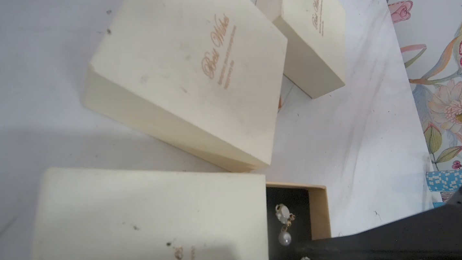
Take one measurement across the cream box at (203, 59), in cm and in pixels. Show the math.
Actual size ≈ 9.0 cm
Edge pixels: (113, 19), (279, 93)
Size in pixels = √((279 - 113)² + (93 - 19)²) = 182 px
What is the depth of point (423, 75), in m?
0.542
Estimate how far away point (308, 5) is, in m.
0.184
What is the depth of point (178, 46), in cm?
9.8
